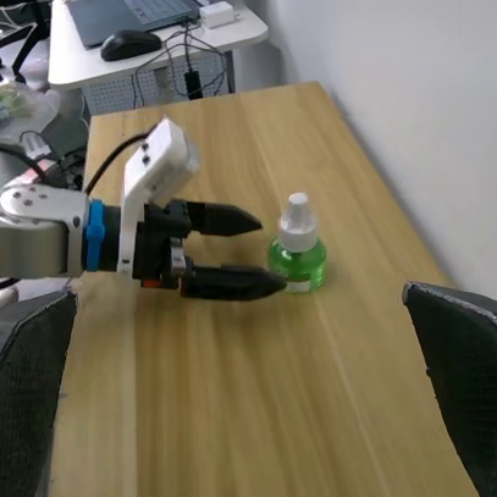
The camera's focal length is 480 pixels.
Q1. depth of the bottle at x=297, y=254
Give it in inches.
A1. 14.5

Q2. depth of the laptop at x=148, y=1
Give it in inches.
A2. 36.2

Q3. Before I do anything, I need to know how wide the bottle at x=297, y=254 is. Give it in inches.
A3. 1.7

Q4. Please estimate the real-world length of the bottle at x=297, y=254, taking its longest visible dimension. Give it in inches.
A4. 2.6

